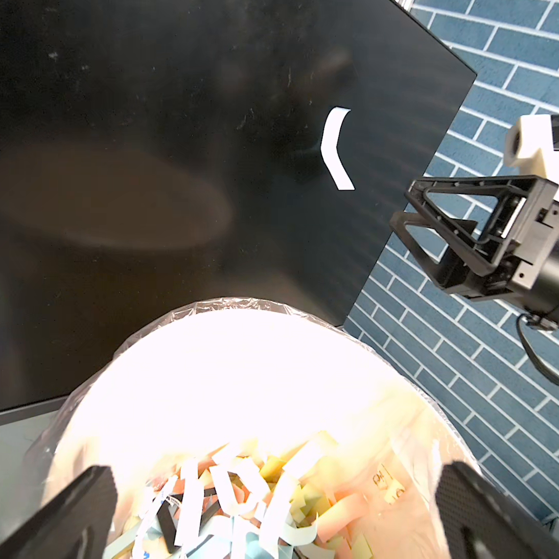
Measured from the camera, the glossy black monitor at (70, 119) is one hundred ninety-one millimetres away.
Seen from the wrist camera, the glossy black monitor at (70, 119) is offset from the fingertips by one hundred fifteen millimetres left.
